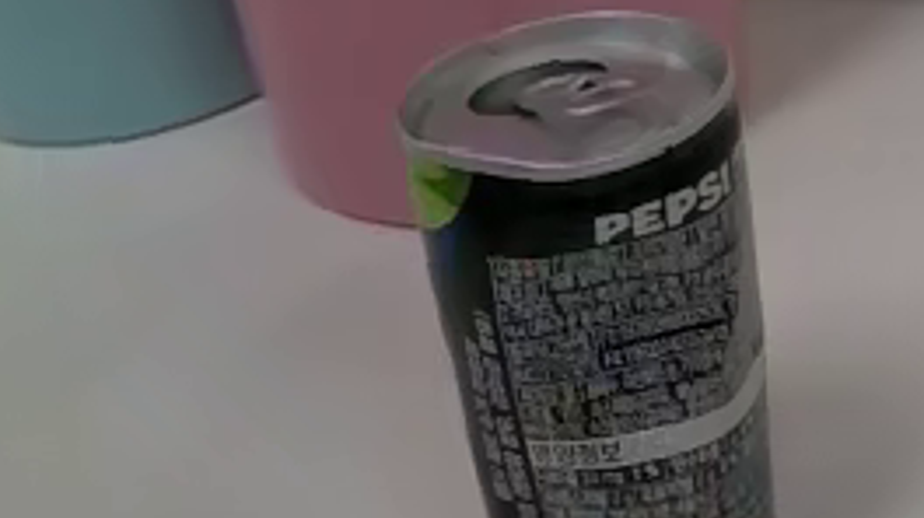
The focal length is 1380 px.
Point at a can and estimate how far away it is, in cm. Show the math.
Pixel: (589, 236)
Opposite edges: (458, 361), (758, 311)
Span in the image = √((758 − 458)² + (361 − 311)²) = 304 px
Real span ≈ 4.8 cm
Depth = focal length × real span ÷ span in the image = 1380 × 4.8 ÷ 304 = 21.8 cm
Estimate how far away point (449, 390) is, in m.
0.324
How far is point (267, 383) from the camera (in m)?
0.340
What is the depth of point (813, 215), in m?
0.362
